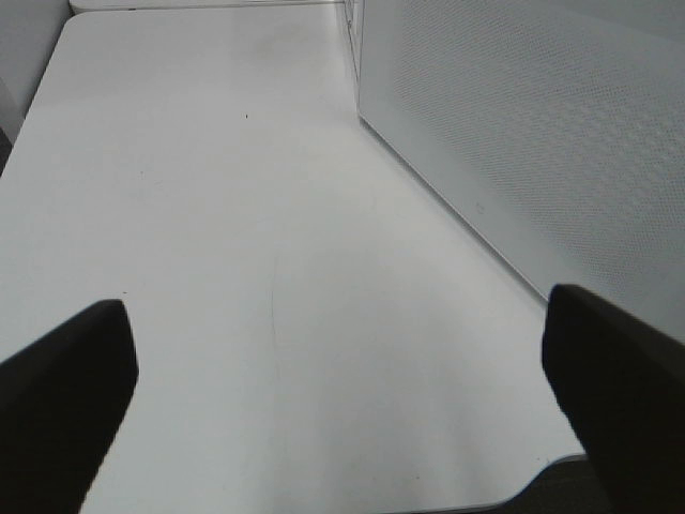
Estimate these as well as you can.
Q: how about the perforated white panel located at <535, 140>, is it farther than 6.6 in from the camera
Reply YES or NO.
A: YES
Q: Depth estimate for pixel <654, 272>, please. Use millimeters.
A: about 308 mm
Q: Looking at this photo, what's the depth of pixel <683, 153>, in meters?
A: about 0.27 m
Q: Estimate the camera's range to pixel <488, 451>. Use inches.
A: about 13 in
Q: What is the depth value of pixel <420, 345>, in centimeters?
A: about 38 cm
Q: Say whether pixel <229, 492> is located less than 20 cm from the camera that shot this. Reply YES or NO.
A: NO
